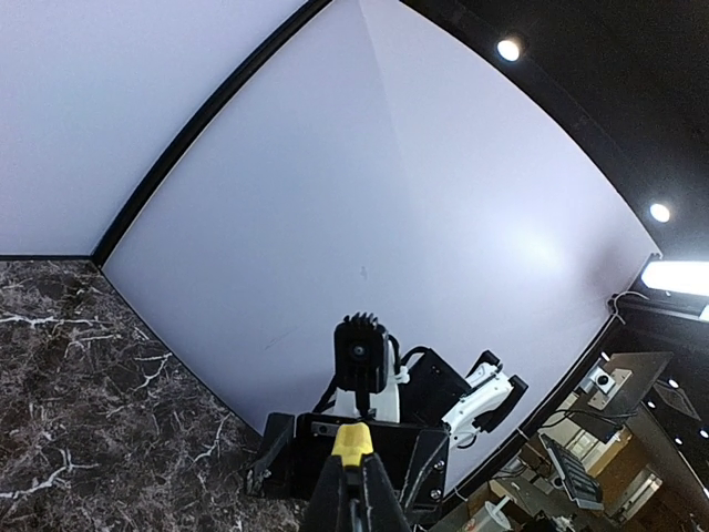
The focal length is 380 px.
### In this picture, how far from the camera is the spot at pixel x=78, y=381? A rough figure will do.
around 452 millimeters

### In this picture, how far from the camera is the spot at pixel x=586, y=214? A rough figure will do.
around 732 millimeters

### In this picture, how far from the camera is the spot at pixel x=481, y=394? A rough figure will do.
around 484 millimeters

